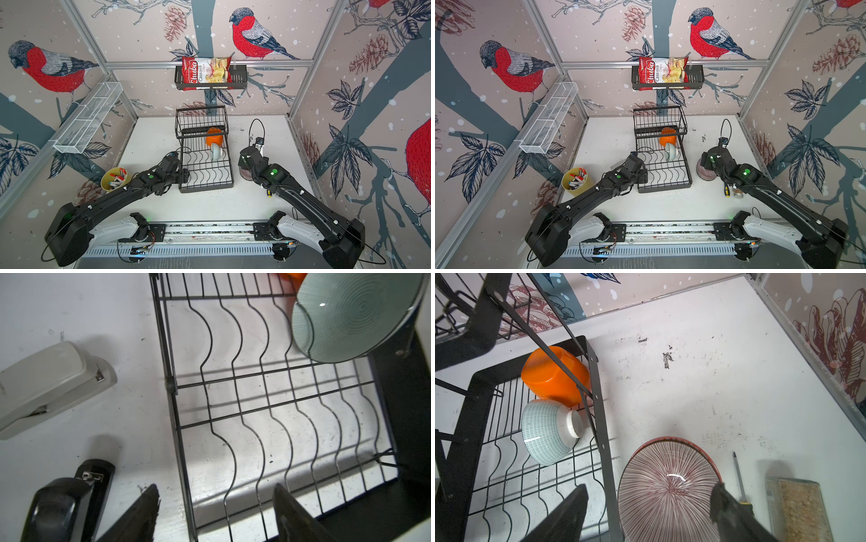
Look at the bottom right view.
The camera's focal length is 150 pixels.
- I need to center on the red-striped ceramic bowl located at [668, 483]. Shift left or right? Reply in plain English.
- Pretty sure it's right.
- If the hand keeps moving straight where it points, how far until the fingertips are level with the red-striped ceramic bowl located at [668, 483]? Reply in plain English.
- 6.2 centimeters forward.
